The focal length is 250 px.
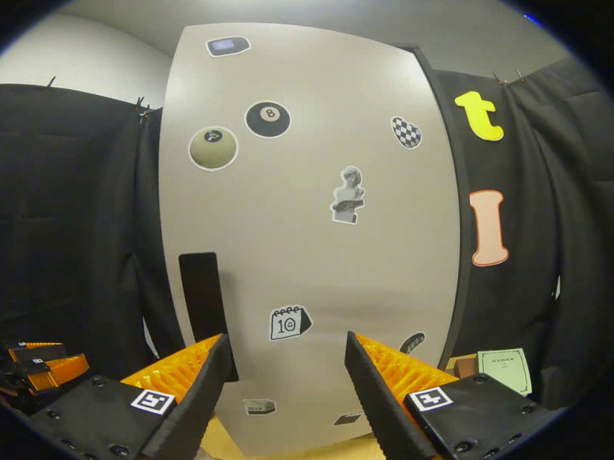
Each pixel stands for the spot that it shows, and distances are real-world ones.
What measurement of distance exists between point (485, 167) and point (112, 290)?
140.6 cm

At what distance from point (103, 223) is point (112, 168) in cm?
22.5

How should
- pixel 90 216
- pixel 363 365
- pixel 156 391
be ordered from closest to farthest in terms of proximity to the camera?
pixel 156 391 → pixel 363 365 → pixel 90 216

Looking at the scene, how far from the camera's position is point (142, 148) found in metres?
0.68

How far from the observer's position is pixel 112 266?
61.0 centimetres

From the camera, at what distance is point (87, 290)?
50.6cm

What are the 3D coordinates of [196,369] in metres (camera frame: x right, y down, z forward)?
(-0.055, 0.081, 0.095)

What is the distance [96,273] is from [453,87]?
1577 millimetres

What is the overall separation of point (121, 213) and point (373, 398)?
875 mm

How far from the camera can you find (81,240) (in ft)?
1.69

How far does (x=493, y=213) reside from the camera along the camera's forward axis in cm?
68.8

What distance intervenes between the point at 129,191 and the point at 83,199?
181 millimetres

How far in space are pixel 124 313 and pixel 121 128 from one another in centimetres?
78.4

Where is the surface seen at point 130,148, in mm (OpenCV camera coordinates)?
(-652, -359, 686)

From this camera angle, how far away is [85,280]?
0.51 metres

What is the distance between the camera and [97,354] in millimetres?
462

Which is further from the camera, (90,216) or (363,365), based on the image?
(90,216)

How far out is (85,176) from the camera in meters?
0.54

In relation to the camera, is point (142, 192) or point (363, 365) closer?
point (363, 365)

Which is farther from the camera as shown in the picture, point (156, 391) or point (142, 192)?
point (142, 192)

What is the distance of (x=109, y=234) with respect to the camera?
0.61m

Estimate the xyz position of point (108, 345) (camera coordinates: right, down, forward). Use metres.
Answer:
(-0.660, 0.444, 0.519)

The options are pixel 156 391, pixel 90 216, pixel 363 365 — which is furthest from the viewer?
pixel 90 216
